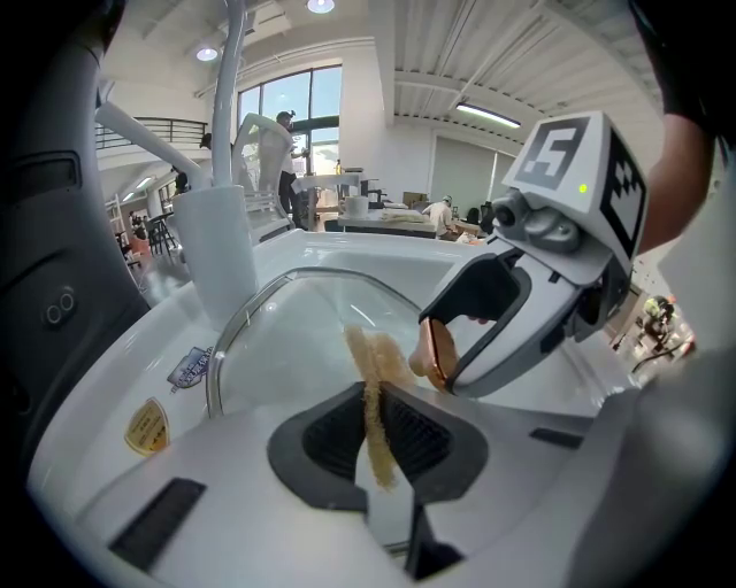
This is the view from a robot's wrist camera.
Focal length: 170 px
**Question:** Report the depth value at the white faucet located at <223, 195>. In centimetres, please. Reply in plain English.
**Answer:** Close to 8.4 cm.

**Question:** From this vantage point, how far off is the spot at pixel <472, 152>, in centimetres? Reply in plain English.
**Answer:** Roughly 327.5 cm.

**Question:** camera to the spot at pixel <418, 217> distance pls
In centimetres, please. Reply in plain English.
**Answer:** I'd say 69.7 cm.

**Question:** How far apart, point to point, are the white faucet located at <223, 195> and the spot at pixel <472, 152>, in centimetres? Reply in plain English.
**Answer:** That's roughly 549.6 cm.

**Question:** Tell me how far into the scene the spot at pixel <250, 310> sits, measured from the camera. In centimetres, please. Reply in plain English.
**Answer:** Depth: 12.5 cm.

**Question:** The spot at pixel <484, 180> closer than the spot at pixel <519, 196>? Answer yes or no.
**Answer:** No.

